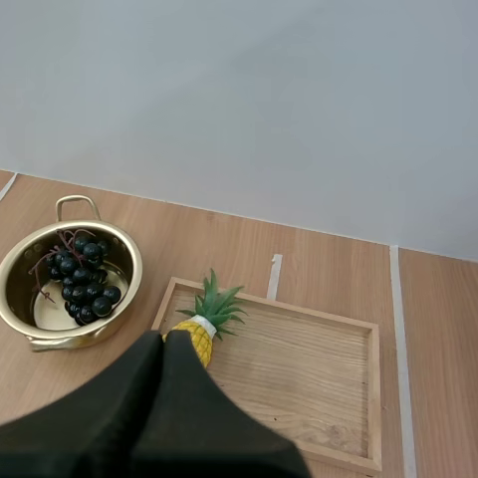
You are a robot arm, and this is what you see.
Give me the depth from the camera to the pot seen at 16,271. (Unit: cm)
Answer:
The pot seen at 16,271 sits about 46.1 centimetres away.
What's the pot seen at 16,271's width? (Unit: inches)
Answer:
6.2 inches wide.
